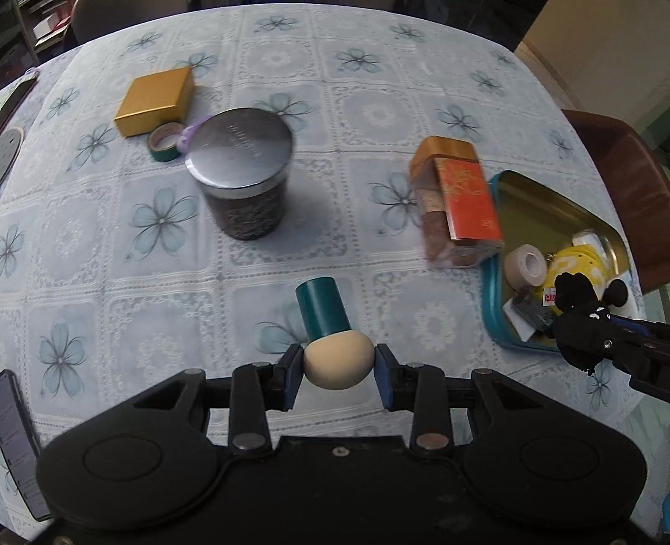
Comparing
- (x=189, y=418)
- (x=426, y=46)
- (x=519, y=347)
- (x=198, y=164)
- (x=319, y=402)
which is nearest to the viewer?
(x=189, y=418)

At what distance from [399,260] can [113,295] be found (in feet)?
0.912

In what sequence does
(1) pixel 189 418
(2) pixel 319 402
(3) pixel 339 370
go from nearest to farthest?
(1) pixel 189 418 < (3) pixel 339 370 < (2) pixel 319 402

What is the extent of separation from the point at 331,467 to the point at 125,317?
10.44 inches

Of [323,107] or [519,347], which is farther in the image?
[323,107]

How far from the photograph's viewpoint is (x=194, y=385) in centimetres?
8.8

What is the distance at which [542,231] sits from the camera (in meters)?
0.345

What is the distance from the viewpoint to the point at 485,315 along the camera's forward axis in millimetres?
283

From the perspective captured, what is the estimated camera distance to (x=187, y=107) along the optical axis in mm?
305

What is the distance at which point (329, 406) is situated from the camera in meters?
0.244

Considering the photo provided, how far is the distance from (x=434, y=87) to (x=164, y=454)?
51.2cm

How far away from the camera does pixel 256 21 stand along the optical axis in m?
0.401

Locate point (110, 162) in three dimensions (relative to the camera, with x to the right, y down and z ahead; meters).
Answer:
(-0.272, -0.134, 0.274)

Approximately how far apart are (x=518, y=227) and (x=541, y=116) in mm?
319

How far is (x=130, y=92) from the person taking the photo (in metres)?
0.269

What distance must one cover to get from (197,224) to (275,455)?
0.865ft

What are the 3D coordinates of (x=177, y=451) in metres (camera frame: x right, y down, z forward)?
(-0.034, 0.036, 0.051)

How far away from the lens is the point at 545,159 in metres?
0.407

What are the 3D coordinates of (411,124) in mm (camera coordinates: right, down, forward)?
(88, -195, 362)

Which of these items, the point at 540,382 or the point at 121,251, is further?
the point at 540,382

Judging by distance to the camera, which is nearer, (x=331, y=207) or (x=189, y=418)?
(x=189, y=418)

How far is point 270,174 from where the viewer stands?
19.7 centimetres

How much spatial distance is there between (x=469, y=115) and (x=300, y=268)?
0.348m
